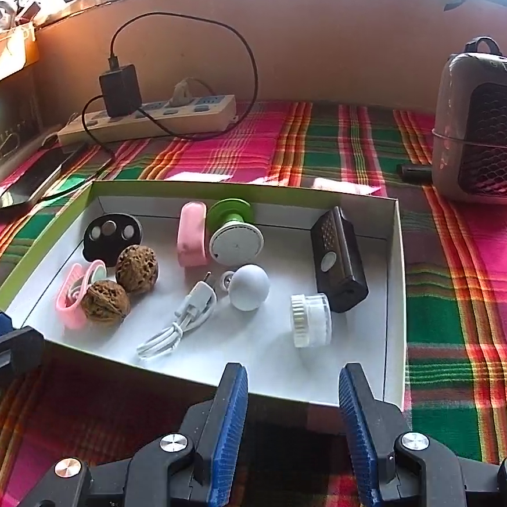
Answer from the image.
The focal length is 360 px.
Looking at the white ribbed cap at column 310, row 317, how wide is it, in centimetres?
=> 1.9 cm.
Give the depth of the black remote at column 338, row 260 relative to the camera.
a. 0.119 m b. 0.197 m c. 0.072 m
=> b
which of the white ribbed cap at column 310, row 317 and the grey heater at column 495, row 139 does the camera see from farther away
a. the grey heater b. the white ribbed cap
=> a
